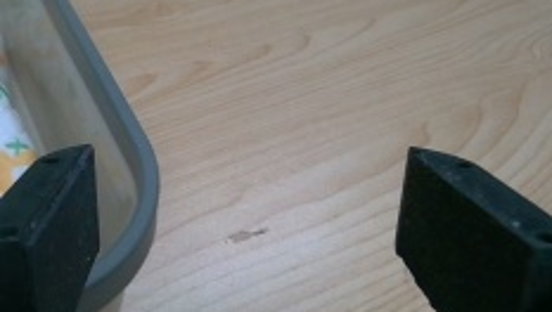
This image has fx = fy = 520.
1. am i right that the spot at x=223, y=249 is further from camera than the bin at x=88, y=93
yes
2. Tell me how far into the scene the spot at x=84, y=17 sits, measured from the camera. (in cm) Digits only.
31
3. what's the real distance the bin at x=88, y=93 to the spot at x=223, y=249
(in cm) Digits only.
10
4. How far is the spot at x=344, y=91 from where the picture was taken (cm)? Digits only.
32
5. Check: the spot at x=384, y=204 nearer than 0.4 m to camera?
yes
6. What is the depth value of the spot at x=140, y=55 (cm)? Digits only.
30
